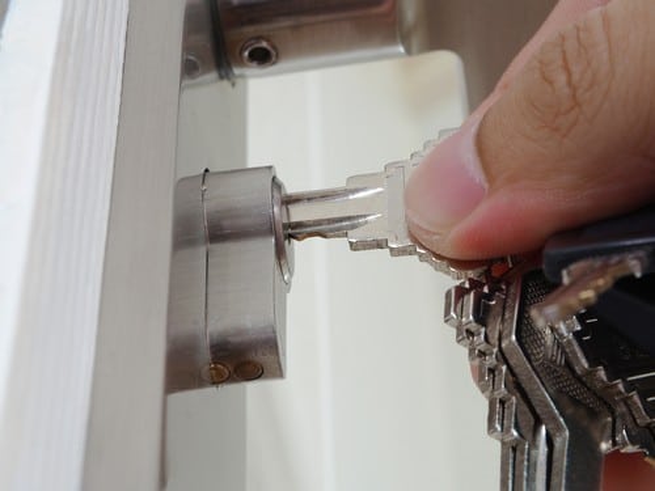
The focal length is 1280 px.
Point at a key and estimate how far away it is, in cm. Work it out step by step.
Position in the image: (368, 216)
Opposite edges: (284, 195), (486, 263)
Apparent span = √((486 - 284)² + (263 - 195)²) = 213 px
True span ≈ 3.4 cm
Depth = focal length × true span / apparent span = 1280 × 3.4 / 213 = 20.4 cm
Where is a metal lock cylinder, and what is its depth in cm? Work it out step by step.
Position in the image: (227, 280)
Opposite edges: (219, 382), (237, 170)
Apparent span = √((237 - 219)² + (382 - 170)²) = 213 px
True span ≈ 3.2 cm
Depth = focal length × true span / apparent span = 1280 × 3.2 / 213 = 19.2 cm
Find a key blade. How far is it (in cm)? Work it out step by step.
Position in the image: (587, 286)
Opposite edges: (532, 318), (645, 252)
Apparent span = √((645 - 532)² + (318 - 252)²) = 131 px
True span ≈ 1.7 cm
Depth = focal length × true span / apparent span = 1280 × 1.7 / 131 = 16.6 cm
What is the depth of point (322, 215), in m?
0.20
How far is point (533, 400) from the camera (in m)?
0.20
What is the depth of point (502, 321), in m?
0.19
